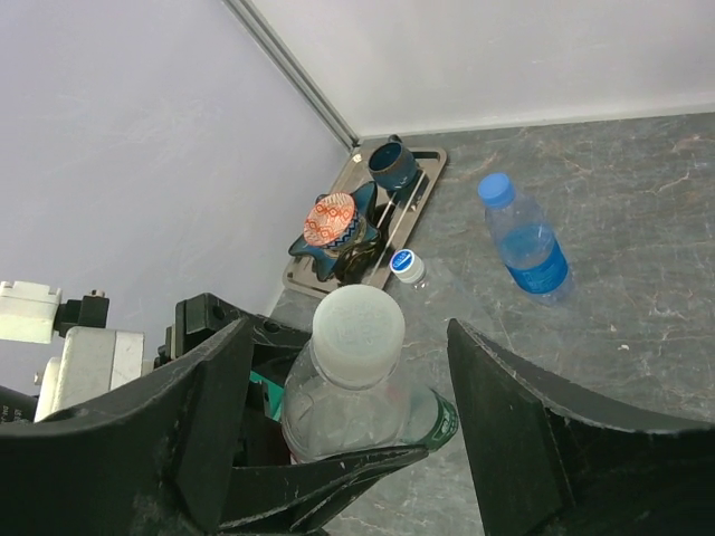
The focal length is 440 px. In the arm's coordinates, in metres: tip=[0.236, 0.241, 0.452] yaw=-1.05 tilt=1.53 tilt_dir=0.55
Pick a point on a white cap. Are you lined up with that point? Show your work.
White cap: at (359, 323)
Spot straight below the gripper: (357, 335)
Gap right in the image ≈ 0.001 m
Gap up in the image ≈ 0.005 m
Image right, in the arm's axes = (cos(yaw), sin(yaw)) = (cos(-1.05), sin(-1.05)) = (0.498, -0.867)
Image up, in the arm's axes = (-sin(yaw), cos(yaw)) = (0.867, 0.498)
Move = gap right · image right + gap up · image up = 0.001 · (0.498, -0.867) + 0.005 · (0.867, 0.498) = (0.005, 0.002) m
Target = tip + move = (0.236, 0.241) + (0.005, 0.002) = (0.241, 0.243) m
Length of the move = √(0.005² + 0.002²) = 0.005 m
Lined up (within 0.02 m)? 0.005 < 0.02, so yes
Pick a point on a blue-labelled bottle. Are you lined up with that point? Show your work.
Blue-labelled bottle: at (522, 233)
Spot straight below the gripper: (357, 335)
Gap right in the image ≈ 0.034 m
Gap up in the image ≈ 0.233 m
Image right, in the arm's axes = (cos(yaw), sin(yaw)) = (cos(-1.05), sin(-1.05)) = (0.498, -0.867)
Image up, in the arm's axes = (-sin(yaw), cos(yaw)) = (0.867, 0.498)
Move = gap right · image right + gap up · image up = 0.034 · (0.498, -0.867) + 0.233 · (0.867, 0.498) = (0.219, 0.087) m
Target = tip + move = (0.236, 0.241) + (0.219, 0.087) = (0.455, 0.328) m
Length of the move = √(0.219² + 0.087²) = 0.236 m
Lined up (within 0.02 m)? 0.236 ≥ 0.02, so no
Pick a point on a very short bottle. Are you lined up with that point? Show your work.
Very short bottle: at (351, 401)
Spot straight below the gripper: (357, 335)
Gap right in the image ≈ -0.029 m
Gap up in the image ≈ -0.005 m
Image right, in the arm's axes = (cos(yaw), sin(yaw)) = (cos(-1.05), sin(-1.05)) = (0.498, -0.867)
Image up, in the arm's axes = (-sin(yaw), cos(yaw)) = (0.867, 0.498)
Move = gap right · image right + gap up · image up = -0.029 · (0.498, -0.867) + (-0.005) · (0.867, 0.498) = (-0.019, 0.023) m
Target = tip + move = (0.236, 0.241) + (-0.019, 0.023) = (0.217, 0.264) m
Length of the move = √((-0.019)² + 0.023²) = 0.030 m
Lined up (within 0.02 m)? 0.030 ≥ 0.02, so no
